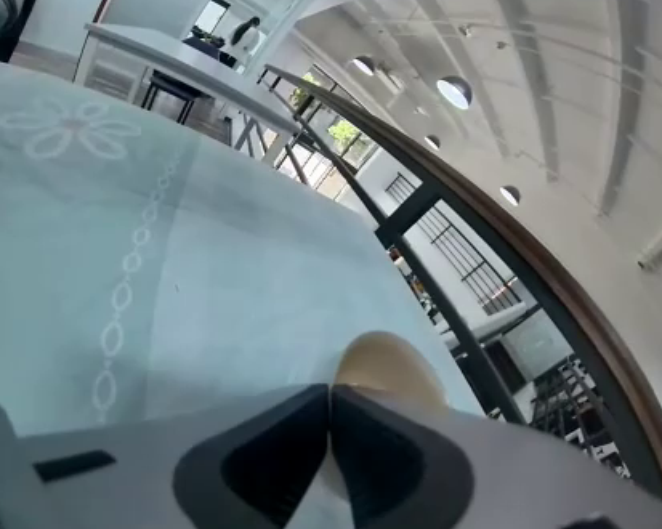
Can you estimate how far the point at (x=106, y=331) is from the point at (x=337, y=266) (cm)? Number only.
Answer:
25.6
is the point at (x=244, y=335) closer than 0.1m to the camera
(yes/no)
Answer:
No.
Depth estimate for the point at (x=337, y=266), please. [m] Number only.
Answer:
0.319
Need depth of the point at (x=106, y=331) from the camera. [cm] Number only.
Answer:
10.1
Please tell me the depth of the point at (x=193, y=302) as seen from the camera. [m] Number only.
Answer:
0.151
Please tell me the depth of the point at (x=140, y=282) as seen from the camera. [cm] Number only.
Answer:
13.3
